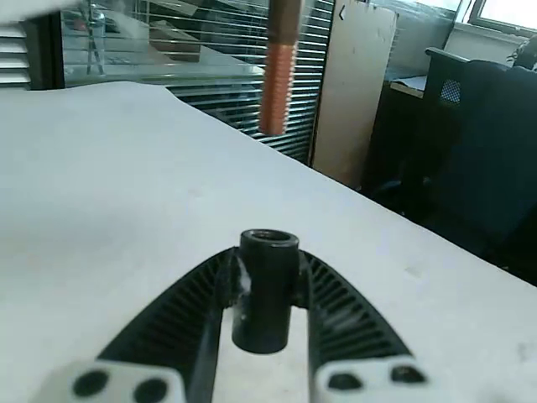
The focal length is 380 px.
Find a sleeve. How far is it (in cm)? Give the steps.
Position in the image: (266, 295)
Opposite edges: (264, 354), (271, 229)
Apparent span = √((271 - 264)² + (354 - 229)²) = 125 px
Actual span ≈ 4.1 cm
Distance from the camera = focal length · actual span / apparent span = 380 · 4.1 / 125 = 12.5 cm
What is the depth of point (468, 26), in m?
1.813
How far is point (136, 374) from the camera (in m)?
0.074
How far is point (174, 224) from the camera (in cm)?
35.7
